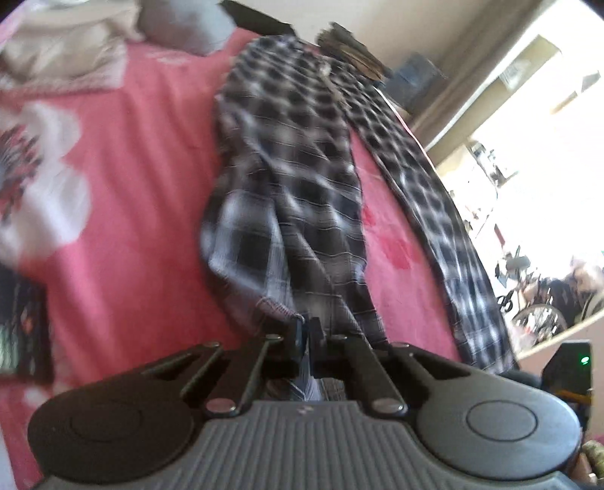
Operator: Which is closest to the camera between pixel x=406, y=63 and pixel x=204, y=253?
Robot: Pixel x=204, y=253.
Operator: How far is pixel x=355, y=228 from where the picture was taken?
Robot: 13.0 inches.
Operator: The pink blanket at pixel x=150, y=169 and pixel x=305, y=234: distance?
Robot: 6.5 inches.
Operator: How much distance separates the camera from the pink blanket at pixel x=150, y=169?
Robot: 8.7 inches.
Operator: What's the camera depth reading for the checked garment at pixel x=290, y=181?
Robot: 12.3 inches.
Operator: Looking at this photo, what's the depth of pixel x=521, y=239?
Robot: 84.8 inches.
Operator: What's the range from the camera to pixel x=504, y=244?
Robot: 92.0 inches.
